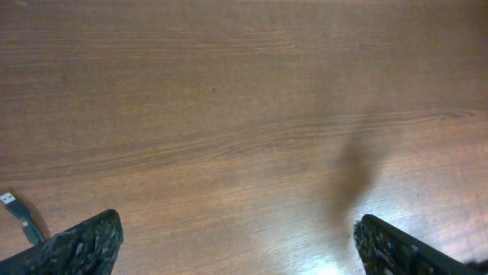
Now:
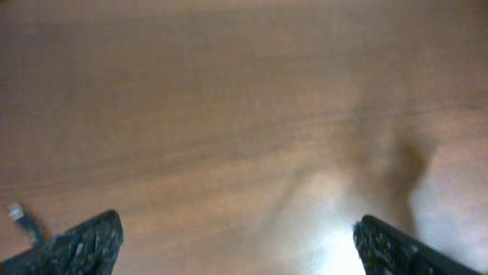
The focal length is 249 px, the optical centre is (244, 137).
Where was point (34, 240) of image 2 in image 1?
[26, 224]
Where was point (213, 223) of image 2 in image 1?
[206, 214]
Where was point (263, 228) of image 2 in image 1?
[253, 221]
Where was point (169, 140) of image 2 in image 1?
[166, 131]
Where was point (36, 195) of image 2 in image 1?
[28, 180]
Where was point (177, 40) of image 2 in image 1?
[177, 29]
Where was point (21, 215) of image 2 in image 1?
[12, 199]
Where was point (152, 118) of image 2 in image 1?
[149, 108]
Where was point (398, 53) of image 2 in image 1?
[393, 59]
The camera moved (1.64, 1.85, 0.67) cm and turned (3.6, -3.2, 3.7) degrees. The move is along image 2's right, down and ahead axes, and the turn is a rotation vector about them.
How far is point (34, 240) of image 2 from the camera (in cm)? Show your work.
Same point in image 1: (26, 224)
Lens distortion: small
Without the rotation = (26, 224) rotated by (-3.6, 3.2, -3.7) degrees = (51, 251)
Disparity in x = 51 - 34 = 17 px
Pixels from centre = 51 - 244 = -193 px
Depth = (focal length × move right - pixels from centre × move ahead) / disparity = (249 × 1.64 - (-193) × 0.67) / 17 = (408.36 - (-129.31)) / 17 = 537.67 / 17 = 31.6 cm
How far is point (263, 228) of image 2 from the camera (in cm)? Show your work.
Same point in image 1: (253, 221)
Lens distortion: small
Without the rotation = (253, 221) rotated by (-3.6, 3.2, -3.7) degrees = (273, 238)
Disparity in x = 273 - 263 = 10 px
Pixels from centre = 273 - 244 = 29 px
Depth = (focal length × move right - pixels from centre × move ahead) / disparity = (249 × 1.64 - 29 × 0.67) / 10 = (408.36 - 19.43) / 10 = 388.93 / 10 = 38.9 cm
